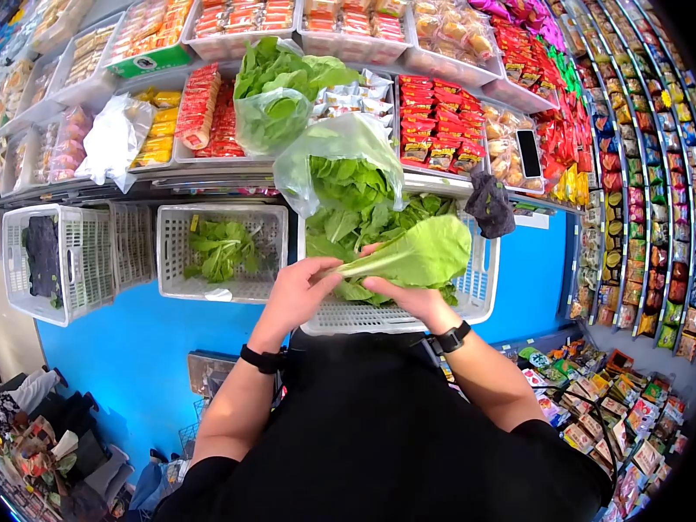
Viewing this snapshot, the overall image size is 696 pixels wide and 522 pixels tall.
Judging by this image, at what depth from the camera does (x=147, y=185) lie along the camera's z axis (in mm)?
834

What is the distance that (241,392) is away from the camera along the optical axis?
0.350 metres

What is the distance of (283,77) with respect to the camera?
0.422 m

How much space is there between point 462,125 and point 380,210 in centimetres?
37.7

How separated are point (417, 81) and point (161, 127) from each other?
76.0cm

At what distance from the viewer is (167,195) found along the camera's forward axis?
1.047 m

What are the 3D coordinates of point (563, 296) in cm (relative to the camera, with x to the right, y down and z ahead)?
(215.6, 37.8, 199.2)

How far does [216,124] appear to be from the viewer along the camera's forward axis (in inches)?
24.29

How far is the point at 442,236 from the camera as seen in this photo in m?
0.340

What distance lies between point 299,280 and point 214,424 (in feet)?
0.910

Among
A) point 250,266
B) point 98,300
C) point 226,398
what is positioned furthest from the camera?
point 250,266

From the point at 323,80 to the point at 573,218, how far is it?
2576mm

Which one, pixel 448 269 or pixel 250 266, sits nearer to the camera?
pixel 448 269

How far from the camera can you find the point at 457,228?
1.089 feet

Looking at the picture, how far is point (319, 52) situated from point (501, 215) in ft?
2.246

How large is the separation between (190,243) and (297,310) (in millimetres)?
953

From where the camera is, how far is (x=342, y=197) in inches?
22.74

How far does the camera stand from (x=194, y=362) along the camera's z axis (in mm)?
1348

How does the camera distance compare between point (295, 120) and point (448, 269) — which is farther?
point (295, 120)

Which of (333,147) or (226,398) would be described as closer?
(226,398)

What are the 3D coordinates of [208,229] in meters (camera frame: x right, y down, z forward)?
(-0.607, -0.134, 1.048)

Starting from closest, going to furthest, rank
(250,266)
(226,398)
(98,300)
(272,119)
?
(226,398) < (272,119) < (98,300) < (250,266)

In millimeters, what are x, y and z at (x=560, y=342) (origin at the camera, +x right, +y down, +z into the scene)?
(2184, 847, 1987)
